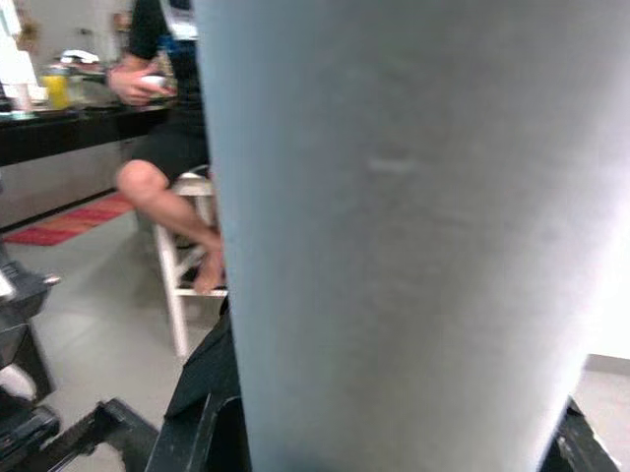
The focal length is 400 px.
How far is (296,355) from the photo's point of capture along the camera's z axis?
0.058 meters

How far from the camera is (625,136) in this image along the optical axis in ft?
0.157

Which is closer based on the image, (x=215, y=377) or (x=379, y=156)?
(x=379, y=156)

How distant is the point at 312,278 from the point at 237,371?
0.085 ft

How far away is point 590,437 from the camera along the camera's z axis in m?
0.063

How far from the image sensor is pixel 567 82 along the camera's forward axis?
4.6 cm

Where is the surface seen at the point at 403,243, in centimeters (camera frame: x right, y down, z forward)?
(1.1, 0.1, 5.0)

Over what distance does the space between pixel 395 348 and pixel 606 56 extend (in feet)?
0.143

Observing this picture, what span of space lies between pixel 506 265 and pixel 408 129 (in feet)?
0.070

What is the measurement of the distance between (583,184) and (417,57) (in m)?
0.026

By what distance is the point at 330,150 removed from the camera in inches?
1.92

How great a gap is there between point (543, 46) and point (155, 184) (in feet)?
3.652

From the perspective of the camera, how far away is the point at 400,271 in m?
0.052

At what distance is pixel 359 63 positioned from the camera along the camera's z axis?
4.6 centimetres

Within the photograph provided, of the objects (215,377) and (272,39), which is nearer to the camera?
(272,39)

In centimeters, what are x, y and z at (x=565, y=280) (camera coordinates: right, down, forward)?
(3.3, 0.6, 5.2)

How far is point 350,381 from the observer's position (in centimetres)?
5.7

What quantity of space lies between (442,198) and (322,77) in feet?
0.067

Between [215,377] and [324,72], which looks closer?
[324,72]

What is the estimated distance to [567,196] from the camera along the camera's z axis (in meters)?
0.049

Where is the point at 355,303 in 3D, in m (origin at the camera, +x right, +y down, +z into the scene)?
(0.006, 0.009, 0.054)
